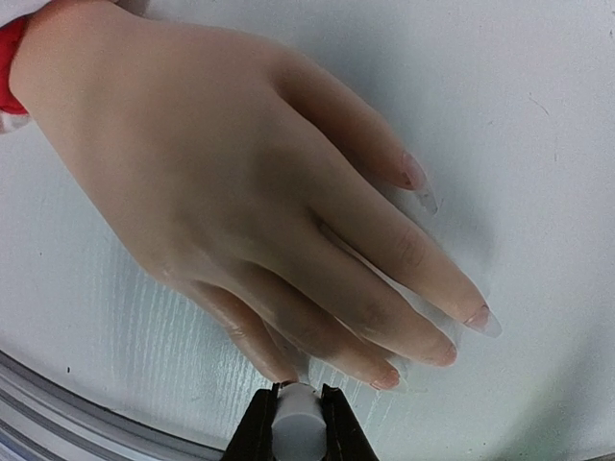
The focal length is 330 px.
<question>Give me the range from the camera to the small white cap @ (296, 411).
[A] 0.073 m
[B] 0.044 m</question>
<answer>[A] 0.073 m</answer>
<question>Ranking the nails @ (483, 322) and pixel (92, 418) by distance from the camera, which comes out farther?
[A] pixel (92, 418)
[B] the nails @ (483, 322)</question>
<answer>[A] pixel (92, 418)</answer>
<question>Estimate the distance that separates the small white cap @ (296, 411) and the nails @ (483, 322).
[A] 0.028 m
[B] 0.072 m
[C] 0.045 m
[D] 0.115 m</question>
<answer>[B] 0.072 m</answer>
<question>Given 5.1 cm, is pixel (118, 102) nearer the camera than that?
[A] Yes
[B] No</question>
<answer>[B] No</answer>
